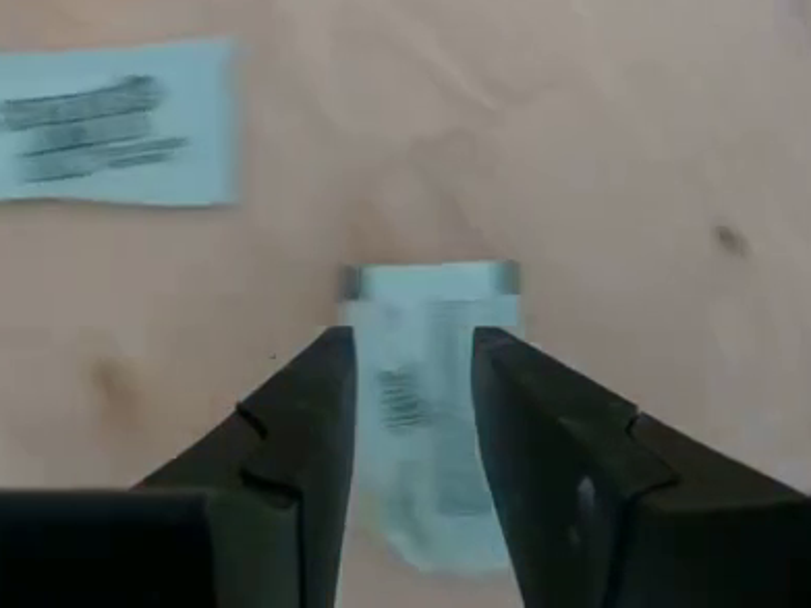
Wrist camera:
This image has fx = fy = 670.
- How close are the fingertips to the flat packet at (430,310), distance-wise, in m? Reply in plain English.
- My estimate: 0.029 metres.
